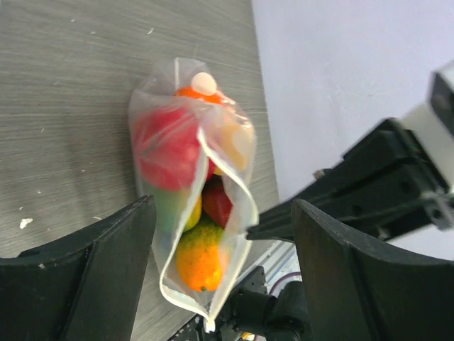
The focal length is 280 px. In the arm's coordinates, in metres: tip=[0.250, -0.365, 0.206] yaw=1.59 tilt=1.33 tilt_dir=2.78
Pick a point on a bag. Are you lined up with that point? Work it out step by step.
Bag: pixel (193, 138)
Going straight down, the gripper lands at: (50, 215)
Error right in the image ≈ 0.041 m
Error up in the image ≈ 0.061 m
Image right, in the arm's axes = (cos(yaw), sin(yaw)) = (cos(1.59), sin(1.59)) = (-0.019, 1.000)
Image up, in the arm's axes = (-sin(yaw), cos(yaw)) = (-1.000, -0.019)
Move = error right · image right + error up · image up = 0.041 · (-0.019, 1.000) + 0.061 · (-1.000, -0.019) = (-0.062, 0.040) m
Target = tip + move = (0.250, -0.365) + (-0.062, 0.040) = (0.188, -0.325) m
Length of the move = √((-0.062)² + 0.040²) = 0.074 m
Lined up (within 0.02 m)? 0.074 ≥ 0.02, so no
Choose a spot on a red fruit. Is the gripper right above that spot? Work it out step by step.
Red fruit: pixel (166, 147)
Going straight down, the gripper lands at: (50, 215)
Error right in the image ≈ 0.036 m
Error up in the image ≈ 0.056 m
Image right, in the arm's axes = (cos(yaw), sin(yaw)) = (cos(1.59), sin(1.59)) = (-0.019, 1.000)
Image up, in the arm's axes = (-sin(yaw), cos(yaw)) = (-1.000, -0.019)
Move = error right · image right + error up · image up = 0.036 · (-0.019, 1.000) + 0.056 · (-1.000, -0.019) = (-0.057, 0.035) m
Target = tip + move = (0.250, -0.365) + (-0.057, 0.035) = (0.193, -0.330) m
Length of the move = √((-0.057)² + 0.035²) = 0.067 m
Lined up (within 0.02 m)? 0.067 ≥ 0.02, so no
